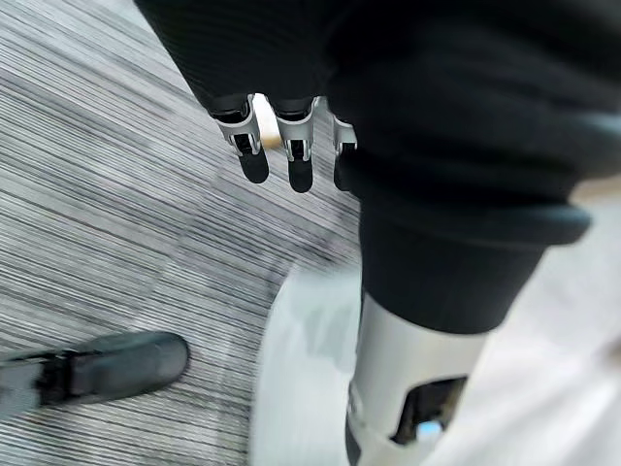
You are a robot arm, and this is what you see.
nearer item, the spot at pixel 222,69 vs the spot at pixel 245,346 = The spot at pixel 222,69.
farther item, the spot at pixel 367,417 vs the spot at pixel 231,325 = The spot at pixel 231,325.
the spot at pixel 201,354 distance from lens = 442 millimeters.
the spot at pixel 63,328 range from camera = 404 millimeters.
the spot at pixel 212,395 z distance from camera = 433 millimeters.
